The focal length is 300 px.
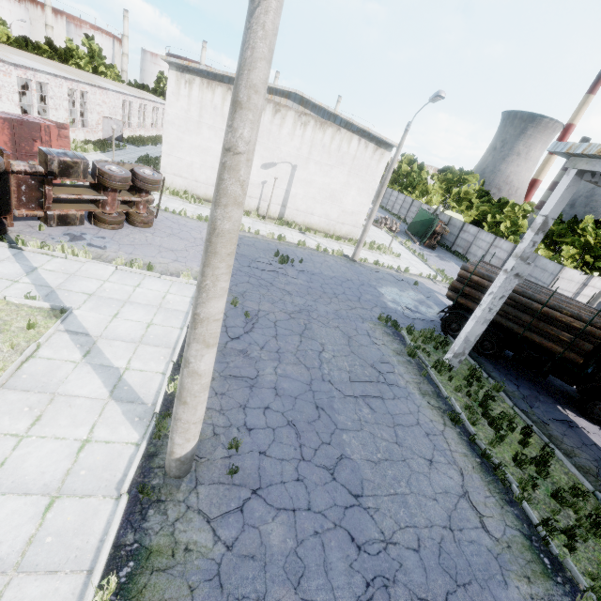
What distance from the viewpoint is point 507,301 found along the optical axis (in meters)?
13.0

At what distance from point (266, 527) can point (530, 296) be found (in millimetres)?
13066

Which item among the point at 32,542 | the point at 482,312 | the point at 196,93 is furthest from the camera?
the point at 196,93

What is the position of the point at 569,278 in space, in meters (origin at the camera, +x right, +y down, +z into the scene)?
(23.36, -1.92, 26.09)

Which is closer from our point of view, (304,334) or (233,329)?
(233,329)

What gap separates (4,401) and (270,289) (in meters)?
9.27

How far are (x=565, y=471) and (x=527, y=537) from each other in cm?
365

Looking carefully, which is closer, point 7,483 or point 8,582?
point 8,582

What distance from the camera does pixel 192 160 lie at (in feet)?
72.0

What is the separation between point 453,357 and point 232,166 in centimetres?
1162

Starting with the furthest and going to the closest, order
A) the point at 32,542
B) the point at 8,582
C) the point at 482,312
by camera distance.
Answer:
the point at 482,312, the point at 32,542, the point at 8,582

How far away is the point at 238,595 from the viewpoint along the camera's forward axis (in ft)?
14.8

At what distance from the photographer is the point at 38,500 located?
4770mm

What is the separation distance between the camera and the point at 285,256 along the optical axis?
58.8 feet

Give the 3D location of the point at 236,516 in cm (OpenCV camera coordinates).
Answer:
(-116, 387, 540)

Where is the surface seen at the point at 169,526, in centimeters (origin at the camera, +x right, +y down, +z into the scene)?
(-217, 374, 498)

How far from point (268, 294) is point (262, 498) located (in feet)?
27.7

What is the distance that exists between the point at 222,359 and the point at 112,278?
5402 millimetres

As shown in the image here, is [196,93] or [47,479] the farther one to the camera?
[196,93]

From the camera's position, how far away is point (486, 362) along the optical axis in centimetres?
1385

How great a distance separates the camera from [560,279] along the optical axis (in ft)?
85.4

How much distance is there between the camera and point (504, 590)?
567cm

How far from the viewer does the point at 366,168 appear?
2375 centimetres
